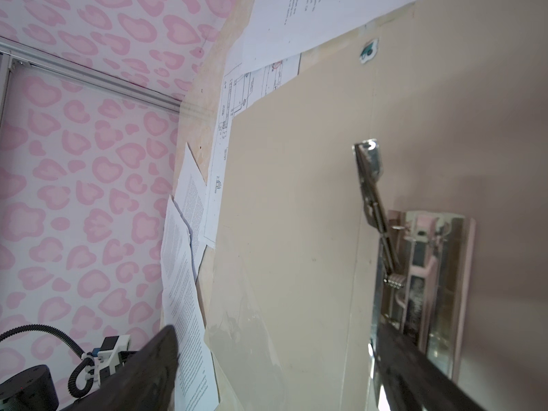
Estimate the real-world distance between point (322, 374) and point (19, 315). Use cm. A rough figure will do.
I'd say 77 centimetres.
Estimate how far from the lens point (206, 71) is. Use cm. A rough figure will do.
48 centimetres, roughly.
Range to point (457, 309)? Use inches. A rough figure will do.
The depth is 4 inches.
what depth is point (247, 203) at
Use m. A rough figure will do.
Estimated at 0.27 metres.
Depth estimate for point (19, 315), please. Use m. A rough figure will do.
0.56 metres from the camera.
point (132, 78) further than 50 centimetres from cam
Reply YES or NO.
YES
